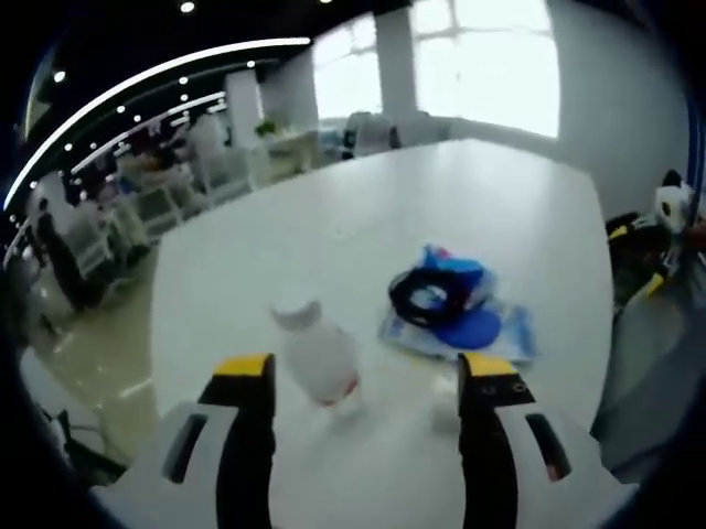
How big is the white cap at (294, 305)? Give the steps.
Physical size ≈ 2.7 cm
Edges: (285, 287), (306, 328)
Size in pixels = √((306 − 285)² + (328 − 287)²) = 46 px
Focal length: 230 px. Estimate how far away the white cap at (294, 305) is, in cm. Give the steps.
Depth = focal length × physical size / size in pixels = 230 × 2.7 / 46 = 13.5 cm
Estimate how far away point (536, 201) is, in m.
0.638
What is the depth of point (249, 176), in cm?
193.7
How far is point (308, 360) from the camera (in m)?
0.141
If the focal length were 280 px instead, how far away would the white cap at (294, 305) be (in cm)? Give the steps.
Depth = focal length × physical size / size in pixels = 280 × 2.7 / 46 = 16.4 cm
